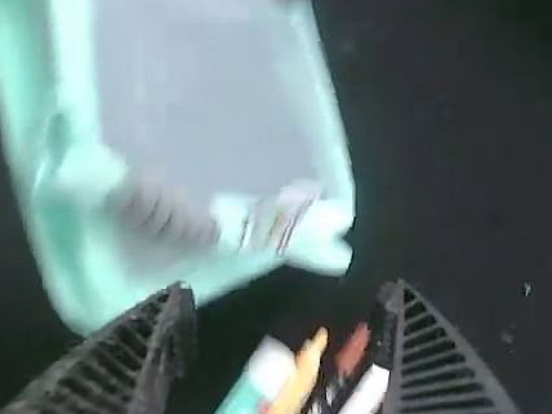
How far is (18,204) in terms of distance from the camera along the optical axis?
0.277 meters

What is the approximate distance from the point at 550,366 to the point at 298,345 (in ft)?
0.486

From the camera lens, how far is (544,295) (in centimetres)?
34.0

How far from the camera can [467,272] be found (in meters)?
0.331

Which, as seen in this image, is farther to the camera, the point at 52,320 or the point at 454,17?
the point at 454,17

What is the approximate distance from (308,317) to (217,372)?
55 mm

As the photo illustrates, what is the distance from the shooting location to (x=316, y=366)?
0.972 feet

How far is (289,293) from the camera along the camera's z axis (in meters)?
0.302

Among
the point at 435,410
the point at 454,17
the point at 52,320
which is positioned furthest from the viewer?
the point at 454,17

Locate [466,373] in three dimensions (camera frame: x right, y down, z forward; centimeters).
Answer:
(3.3, 2.9, 10.0)

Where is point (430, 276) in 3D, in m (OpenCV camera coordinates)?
(0.086, 0.039, 0.325)

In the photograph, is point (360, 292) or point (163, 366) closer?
point (163, 366)

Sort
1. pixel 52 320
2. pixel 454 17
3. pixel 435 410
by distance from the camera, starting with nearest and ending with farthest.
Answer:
pixel 435 410
pixel 52 320
pixel 454 17

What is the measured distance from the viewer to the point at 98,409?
0.095m

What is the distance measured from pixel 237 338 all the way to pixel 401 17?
216mm

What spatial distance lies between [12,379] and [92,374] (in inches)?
7.12

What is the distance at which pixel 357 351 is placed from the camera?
0.997 ft

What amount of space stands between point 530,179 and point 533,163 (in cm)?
1.1

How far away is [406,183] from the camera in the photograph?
334mm

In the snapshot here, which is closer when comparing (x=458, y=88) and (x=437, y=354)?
(x=437, y=354)

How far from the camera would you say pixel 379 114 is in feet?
1.114

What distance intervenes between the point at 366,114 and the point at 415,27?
0.225ft

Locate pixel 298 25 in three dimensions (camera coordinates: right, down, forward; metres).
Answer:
(0.013, -0.104, 0.338)
